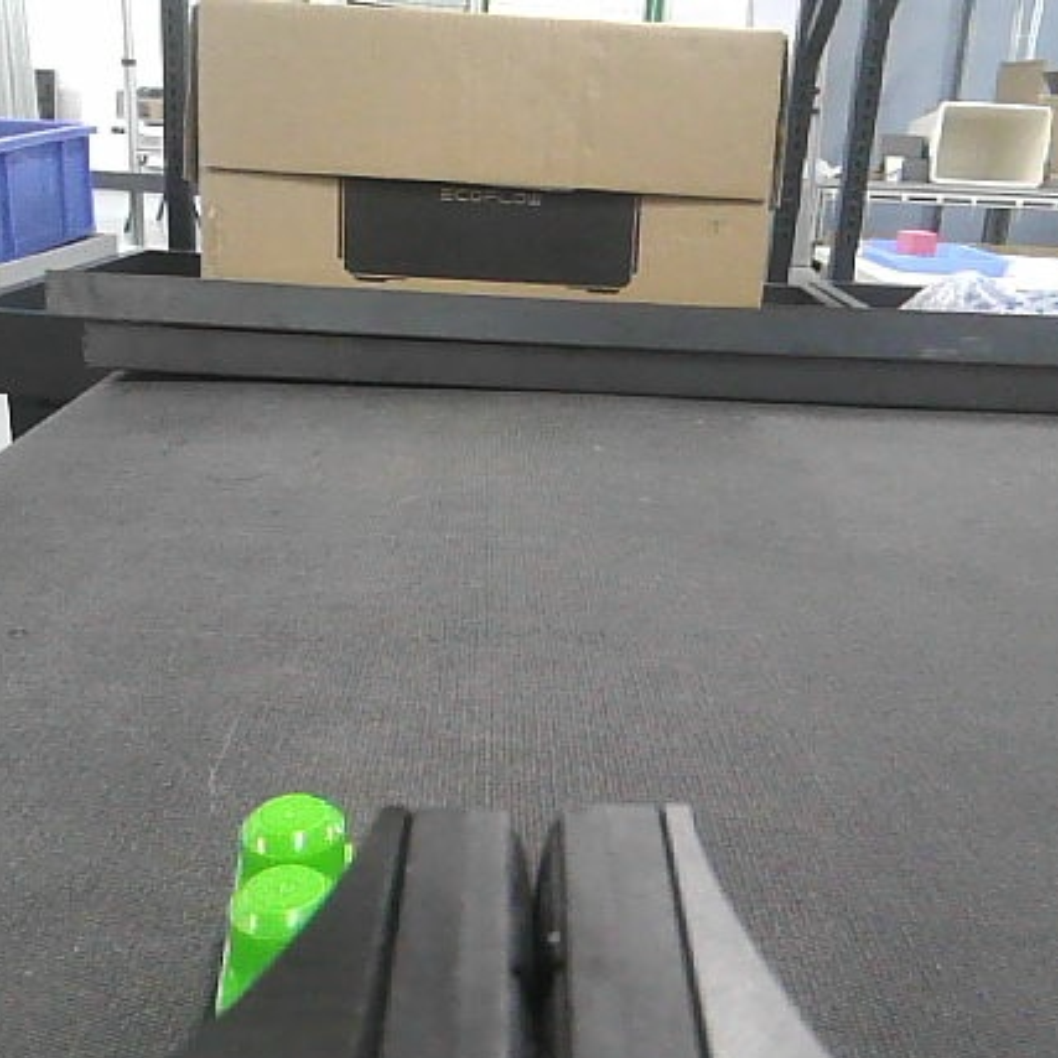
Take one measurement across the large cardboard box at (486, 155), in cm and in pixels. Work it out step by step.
Actual span ≈ 45.9 cm
Endpoints: (196, 137), (777, 173)
Span in the image = sqrt((777 - 196)^2 + (173 - 137)^2) = 582 px
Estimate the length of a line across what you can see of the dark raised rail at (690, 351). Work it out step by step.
Actual span ≈ 7.3 cm
Endpoints: (688, 396), (692, 307)
Span in the image = sqrt((692 - 688)^2 + (396 - 307)^2) = 89 px
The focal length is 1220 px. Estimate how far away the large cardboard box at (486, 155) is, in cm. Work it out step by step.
Depth = focal length * actual span / span in the image = 1220 * 45.9 / 582 = 96.2 cm
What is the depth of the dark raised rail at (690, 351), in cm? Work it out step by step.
Depth = focal length * actual span / span in the image = 1220 * 7.3 / 89 = 100.1 cm
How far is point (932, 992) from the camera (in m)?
0.334
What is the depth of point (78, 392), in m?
1.347
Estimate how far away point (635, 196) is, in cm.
97.1
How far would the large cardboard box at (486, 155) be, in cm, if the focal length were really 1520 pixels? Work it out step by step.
Depth = focal length * actual span / span in the image = 1520 * 45.9 / 582 = 119.9 cm
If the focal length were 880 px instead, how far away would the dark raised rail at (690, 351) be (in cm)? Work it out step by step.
Depth = focal length * actual span / span in the image = 880 * 7.3 / 89 = 72.2 cm
